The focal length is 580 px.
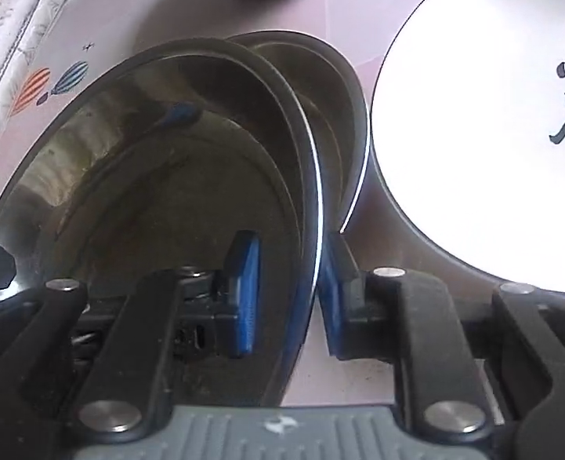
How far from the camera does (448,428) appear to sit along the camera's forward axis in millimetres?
60

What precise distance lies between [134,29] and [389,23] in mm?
261

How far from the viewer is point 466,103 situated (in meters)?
0.232

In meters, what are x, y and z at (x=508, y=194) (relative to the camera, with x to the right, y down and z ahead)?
(0.084, -0.011, 0.207)

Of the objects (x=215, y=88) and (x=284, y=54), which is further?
(x=284, y=54)

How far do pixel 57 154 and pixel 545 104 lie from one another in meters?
0.200

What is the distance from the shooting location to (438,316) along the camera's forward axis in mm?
85

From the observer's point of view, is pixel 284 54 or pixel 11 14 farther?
pixel 11 14

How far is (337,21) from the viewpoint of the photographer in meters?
0.331

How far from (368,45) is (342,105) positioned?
10.2 centimetres

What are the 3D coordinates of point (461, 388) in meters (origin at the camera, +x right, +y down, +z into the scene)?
(0.021, 0.020, 0.067)

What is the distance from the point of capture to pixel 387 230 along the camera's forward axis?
235 mm

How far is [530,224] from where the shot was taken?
0.646 ft

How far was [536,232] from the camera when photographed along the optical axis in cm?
19.4

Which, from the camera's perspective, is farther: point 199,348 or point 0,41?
point 0,41

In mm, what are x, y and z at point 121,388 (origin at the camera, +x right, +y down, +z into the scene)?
(-19, 20, 67)

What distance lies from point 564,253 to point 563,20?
0.113m

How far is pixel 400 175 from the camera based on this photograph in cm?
20.8

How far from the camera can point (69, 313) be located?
8.6 centimetres

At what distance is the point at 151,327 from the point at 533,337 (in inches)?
2.08

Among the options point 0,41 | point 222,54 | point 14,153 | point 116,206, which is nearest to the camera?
point 222,54

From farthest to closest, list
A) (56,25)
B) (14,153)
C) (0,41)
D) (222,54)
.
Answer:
(0,41) > (56,25) > (14,153) > (222,54)

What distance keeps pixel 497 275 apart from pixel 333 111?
0.307ft
